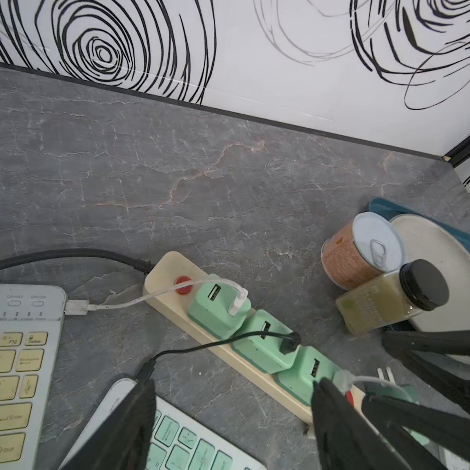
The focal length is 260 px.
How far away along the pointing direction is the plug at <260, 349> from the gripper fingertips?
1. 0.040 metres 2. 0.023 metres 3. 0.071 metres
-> 3.
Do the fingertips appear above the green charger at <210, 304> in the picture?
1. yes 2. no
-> 2.
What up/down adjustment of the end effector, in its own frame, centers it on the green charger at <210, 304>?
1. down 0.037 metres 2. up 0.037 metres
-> 1.
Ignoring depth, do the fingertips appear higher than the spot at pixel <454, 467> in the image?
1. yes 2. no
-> 1.
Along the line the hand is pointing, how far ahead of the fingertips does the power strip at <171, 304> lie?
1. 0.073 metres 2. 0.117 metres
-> 2.
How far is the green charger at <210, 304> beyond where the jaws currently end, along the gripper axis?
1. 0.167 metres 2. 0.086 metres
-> 2.
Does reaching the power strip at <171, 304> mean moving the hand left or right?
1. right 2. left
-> 2.
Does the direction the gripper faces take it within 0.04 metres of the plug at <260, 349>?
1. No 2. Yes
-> 1.
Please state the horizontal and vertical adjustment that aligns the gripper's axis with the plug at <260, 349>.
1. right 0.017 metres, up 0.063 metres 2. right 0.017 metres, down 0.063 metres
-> 2.
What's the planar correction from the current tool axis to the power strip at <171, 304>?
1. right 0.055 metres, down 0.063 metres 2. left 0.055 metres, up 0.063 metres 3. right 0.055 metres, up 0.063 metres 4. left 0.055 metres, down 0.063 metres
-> 4.
